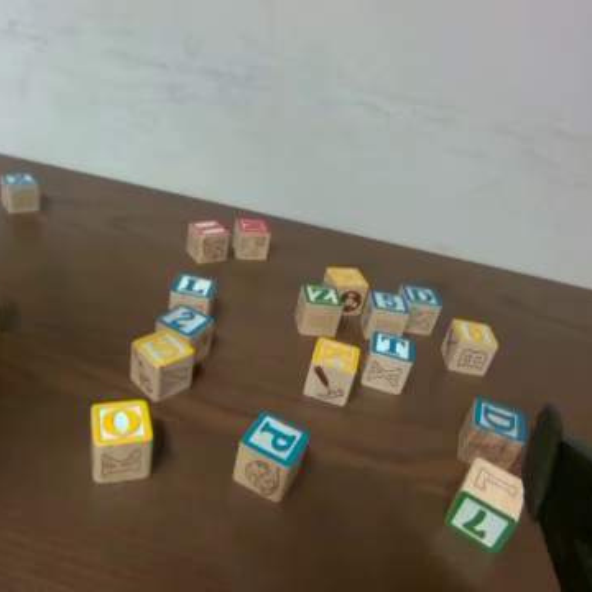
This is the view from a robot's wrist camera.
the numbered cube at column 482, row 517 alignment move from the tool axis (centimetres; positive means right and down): 12.1, 15.4
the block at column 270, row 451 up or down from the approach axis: down
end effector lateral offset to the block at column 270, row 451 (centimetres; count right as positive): 0.8
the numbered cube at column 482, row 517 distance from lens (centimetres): 28.2
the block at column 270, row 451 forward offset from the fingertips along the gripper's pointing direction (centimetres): 14.7
